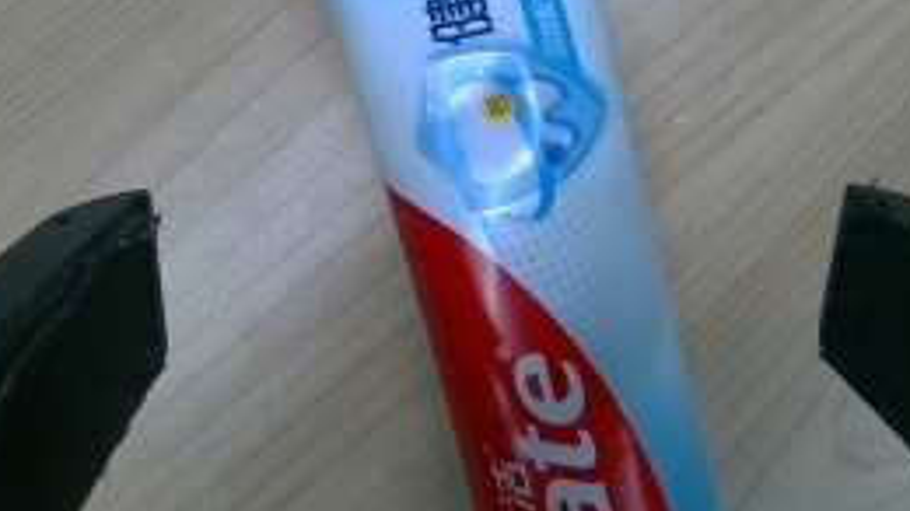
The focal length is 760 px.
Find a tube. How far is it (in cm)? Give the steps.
Position in the image: (512, 215)
Edge pixels: (397, 224), (640, 171)
Apparent span = √((640 − 397)² + (224 − 171)²) = 249 px
Actual span ≈ 4.1 cm
Depth = focal length × actual span / apparent span = 760 × 4.1 / 249 = 12.5 cm
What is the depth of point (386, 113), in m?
0.127
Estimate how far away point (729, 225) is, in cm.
14.1
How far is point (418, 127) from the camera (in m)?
0.124
